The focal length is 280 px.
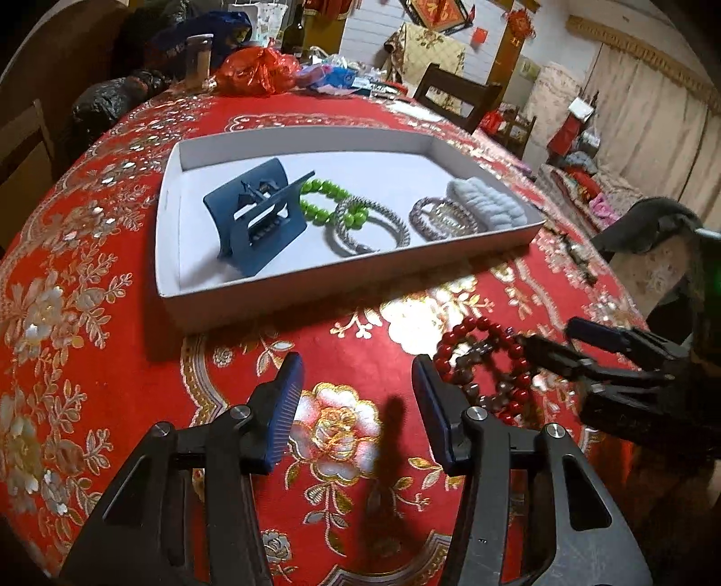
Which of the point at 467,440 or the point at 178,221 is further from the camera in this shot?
the point at 178,221

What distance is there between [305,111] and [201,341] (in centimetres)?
47.0

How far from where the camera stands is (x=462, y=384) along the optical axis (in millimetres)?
138

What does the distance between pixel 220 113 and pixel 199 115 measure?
0.04 m

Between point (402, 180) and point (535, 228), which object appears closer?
point (535, 228)

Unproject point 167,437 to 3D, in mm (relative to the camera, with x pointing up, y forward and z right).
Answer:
(-44, 62, -58)

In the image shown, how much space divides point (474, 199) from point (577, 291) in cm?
15.6

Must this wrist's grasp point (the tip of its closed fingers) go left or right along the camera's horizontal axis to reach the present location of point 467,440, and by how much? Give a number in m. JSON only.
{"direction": "right", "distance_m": 0.033}

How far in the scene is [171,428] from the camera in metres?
0.07

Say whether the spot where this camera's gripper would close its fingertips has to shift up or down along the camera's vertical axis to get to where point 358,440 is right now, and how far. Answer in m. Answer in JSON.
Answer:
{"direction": "down", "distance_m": 0.031}

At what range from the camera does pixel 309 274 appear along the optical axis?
0.13 meters

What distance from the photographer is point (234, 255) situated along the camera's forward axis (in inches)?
5.73

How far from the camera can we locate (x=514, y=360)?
14.5cm

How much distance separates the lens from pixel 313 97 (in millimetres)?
528

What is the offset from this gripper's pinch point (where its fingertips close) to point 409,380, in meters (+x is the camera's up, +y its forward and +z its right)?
(-0.010, 0.008, 0.028)

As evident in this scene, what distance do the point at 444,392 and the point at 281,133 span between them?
29.0 centimetres

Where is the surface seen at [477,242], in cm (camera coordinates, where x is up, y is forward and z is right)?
(3.9, 19.3, 9.1)

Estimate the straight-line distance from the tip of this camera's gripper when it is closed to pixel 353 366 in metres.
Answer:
0.008

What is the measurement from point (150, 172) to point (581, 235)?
631mm

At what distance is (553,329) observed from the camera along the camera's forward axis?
0.19m

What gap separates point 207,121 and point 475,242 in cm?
44.1

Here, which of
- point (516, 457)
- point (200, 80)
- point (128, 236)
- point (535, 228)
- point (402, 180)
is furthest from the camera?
point (200, 80)

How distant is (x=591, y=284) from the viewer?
256 millimetres

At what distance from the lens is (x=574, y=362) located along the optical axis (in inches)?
4.66

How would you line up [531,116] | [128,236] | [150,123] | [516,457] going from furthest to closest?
[531,116]
[150,123]
[128,236]
[516,457]

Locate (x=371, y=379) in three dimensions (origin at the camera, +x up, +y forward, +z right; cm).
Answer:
(-4.3, 13.5, 0.7)

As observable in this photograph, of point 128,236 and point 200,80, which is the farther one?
point 200,80
